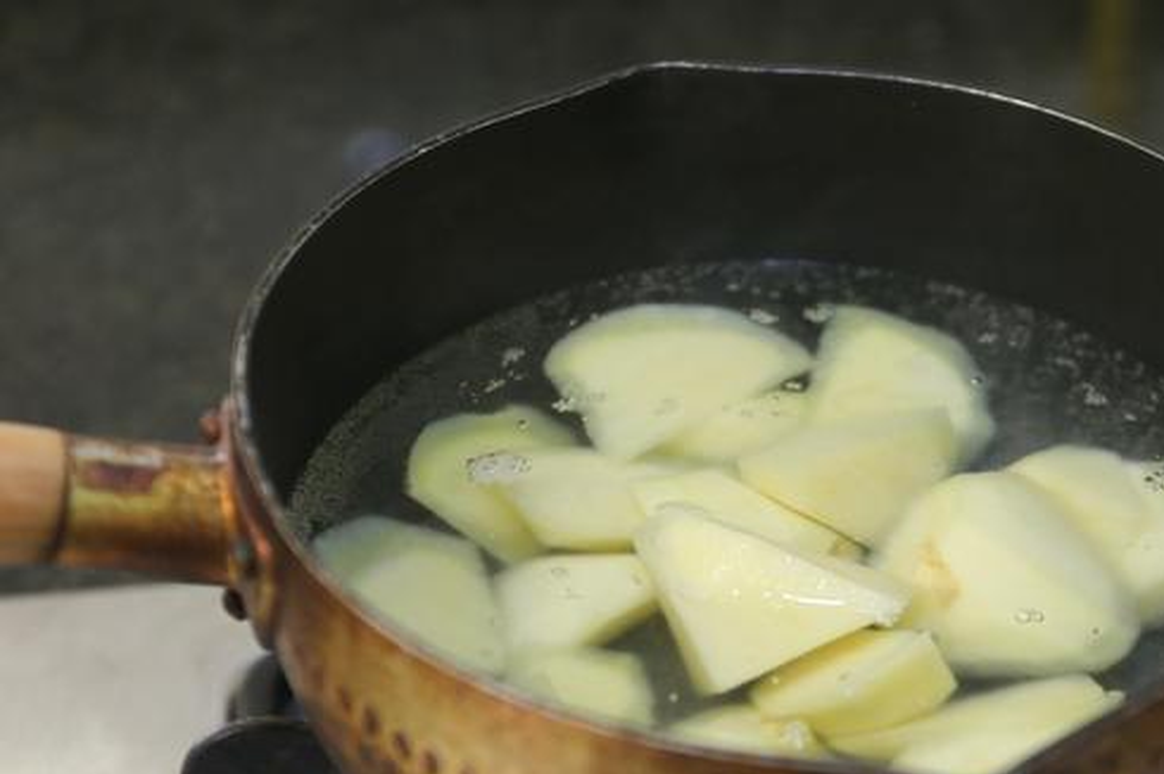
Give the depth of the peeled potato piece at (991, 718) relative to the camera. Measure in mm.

about 507 mm

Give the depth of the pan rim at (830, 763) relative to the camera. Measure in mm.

about 444 mm

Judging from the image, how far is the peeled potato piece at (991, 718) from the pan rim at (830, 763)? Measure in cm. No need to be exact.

about 7 cm

